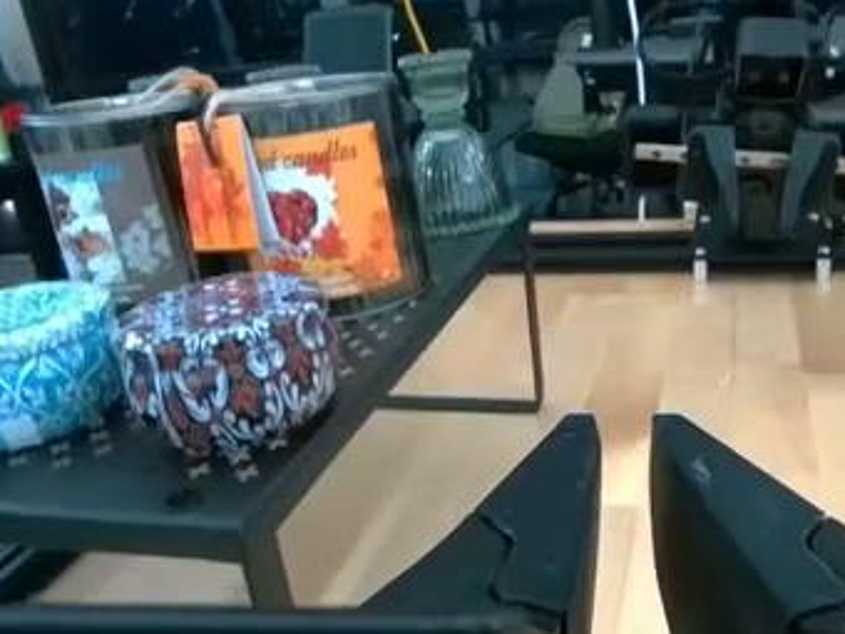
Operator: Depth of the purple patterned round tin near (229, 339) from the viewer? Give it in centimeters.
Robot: 22.0cm.
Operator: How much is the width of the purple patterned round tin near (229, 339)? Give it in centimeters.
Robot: 5.9cm.
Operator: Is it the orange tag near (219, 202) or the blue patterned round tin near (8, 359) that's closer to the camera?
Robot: The blue patterned round tin.
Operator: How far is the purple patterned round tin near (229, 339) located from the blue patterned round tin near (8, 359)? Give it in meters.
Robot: 0.074m.
